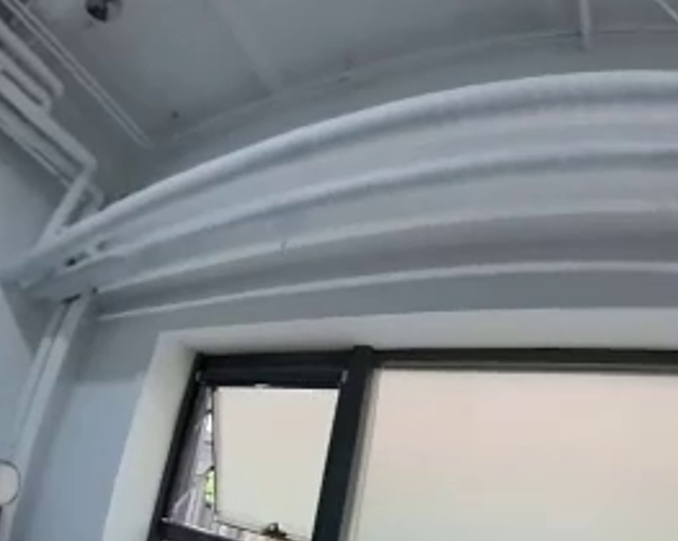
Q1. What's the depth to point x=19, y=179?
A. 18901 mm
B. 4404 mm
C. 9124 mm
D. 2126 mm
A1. D. 2126 mm

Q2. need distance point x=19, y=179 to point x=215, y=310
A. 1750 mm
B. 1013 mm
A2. A. 1750 mm

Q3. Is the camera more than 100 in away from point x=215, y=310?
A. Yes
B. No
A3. B. No

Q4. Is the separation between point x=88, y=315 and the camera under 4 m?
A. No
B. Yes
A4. B. Yes

